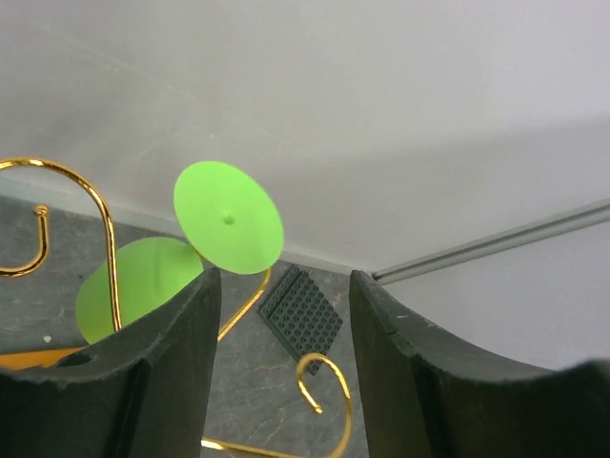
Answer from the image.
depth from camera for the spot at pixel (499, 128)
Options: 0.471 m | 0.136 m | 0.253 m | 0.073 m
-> 0.471 m
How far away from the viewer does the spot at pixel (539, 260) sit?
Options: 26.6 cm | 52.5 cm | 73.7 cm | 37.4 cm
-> 73.7 cm
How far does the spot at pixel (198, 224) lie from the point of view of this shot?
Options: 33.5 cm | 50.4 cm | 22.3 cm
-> 22.3 cm
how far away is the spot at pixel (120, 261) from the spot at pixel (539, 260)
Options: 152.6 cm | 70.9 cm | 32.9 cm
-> 70.9 cm
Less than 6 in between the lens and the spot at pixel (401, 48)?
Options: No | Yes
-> No
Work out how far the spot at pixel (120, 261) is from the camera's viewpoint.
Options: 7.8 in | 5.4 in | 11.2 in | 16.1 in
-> 11.2 in
